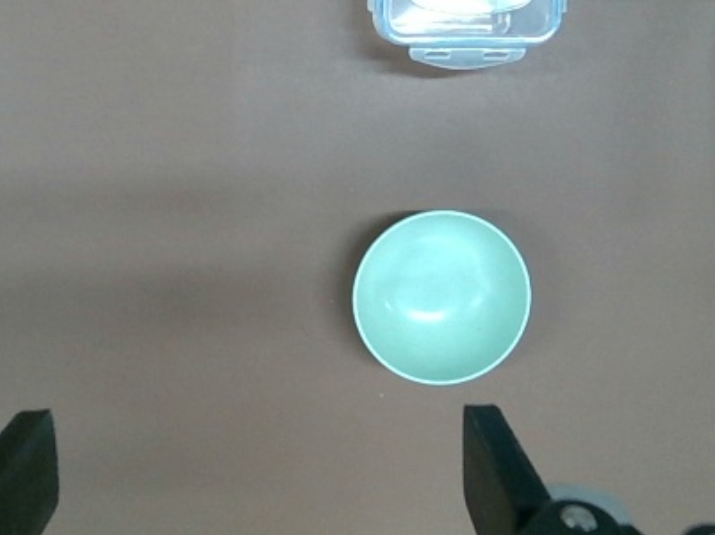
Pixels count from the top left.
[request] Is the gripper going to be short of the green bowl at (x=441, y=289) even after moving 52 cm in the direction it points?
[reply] no
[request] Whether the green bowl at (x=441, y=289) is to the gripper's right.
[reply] yes
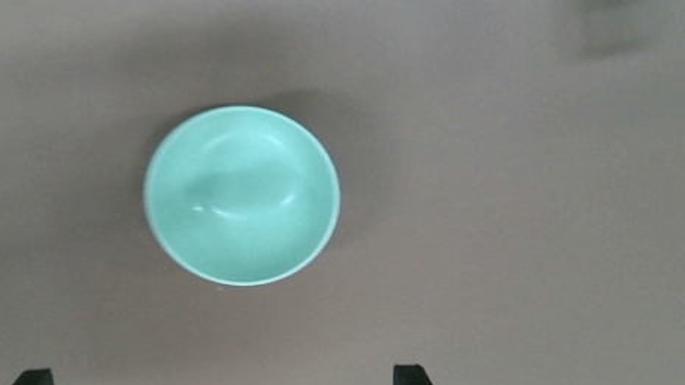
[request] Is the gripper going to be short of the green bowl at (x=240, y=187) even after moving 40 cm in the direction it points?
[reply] no
